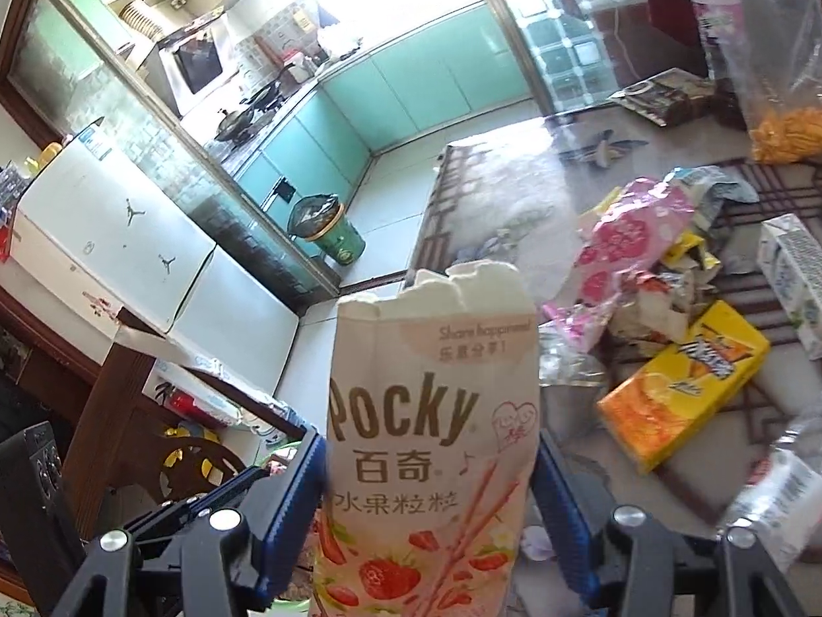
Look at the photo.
Claim one says the yellow carton at column 652, row 414 is the smaller object; claim two says the round green-rimmed bin at column 318, row 220 is the smaller object. Which is right, claim two or claim one?
(1) claim two (2) claim one
Answer: (2)
Would it be wrong to call the round green-rimmed bin at column 318, row 220 the smaller one compared with the yellow carton at column 652, row 414?
(1) no (2) yes
Answer: (2)
